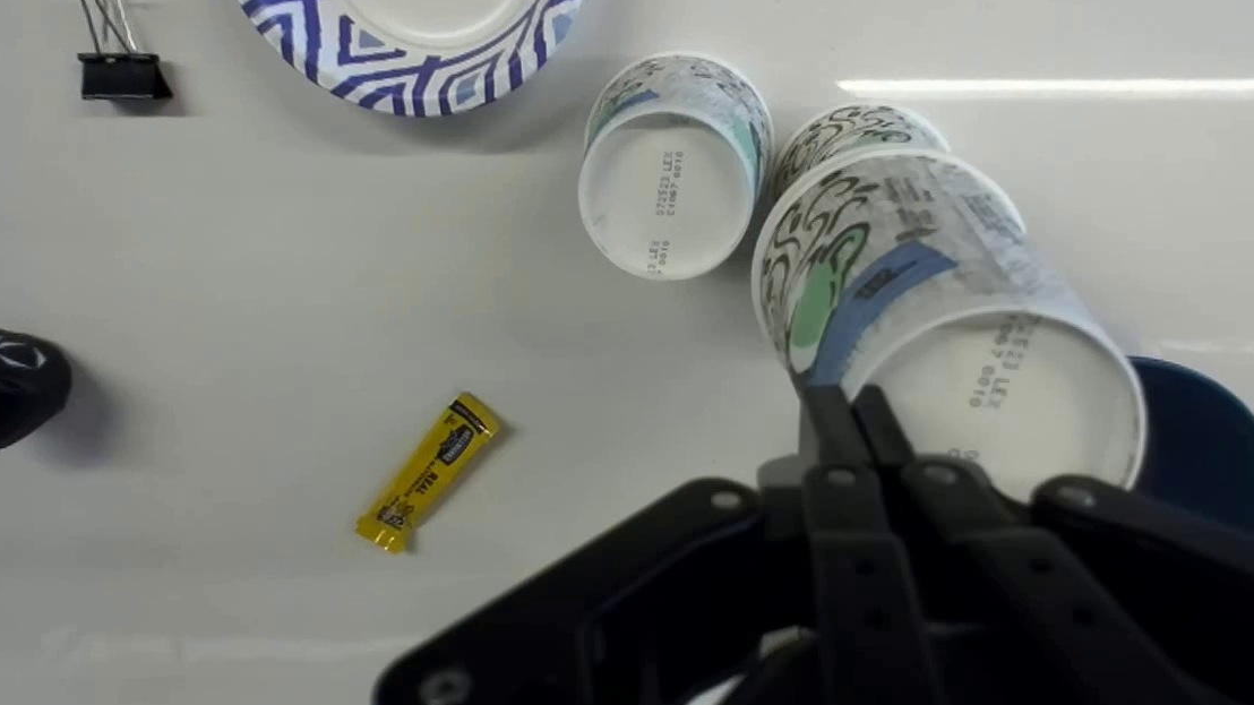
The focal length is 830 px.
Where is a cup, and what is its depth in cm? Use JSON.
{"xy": [679, 125], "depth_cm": 28.1}
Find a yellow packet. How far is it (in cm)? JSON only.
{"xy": [469, 424], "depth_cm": 43.7}
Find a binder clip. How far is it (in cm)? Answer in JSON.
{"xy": [121, 74], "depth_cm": 37.0}
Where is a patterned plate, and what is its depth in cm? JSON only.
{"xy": [398, 79], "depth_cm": 35.3}
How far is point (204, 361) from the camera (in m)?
0.435
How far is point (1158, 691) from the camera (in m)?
0.075
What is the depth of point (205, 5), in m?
0.371
